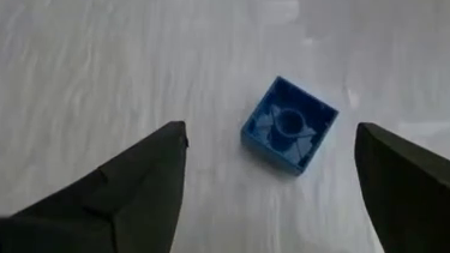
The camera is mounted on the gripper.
**Question:** What does the blue block @ (287, 125) measure across, in meters?
**Answer:** 0.033 meters or so.

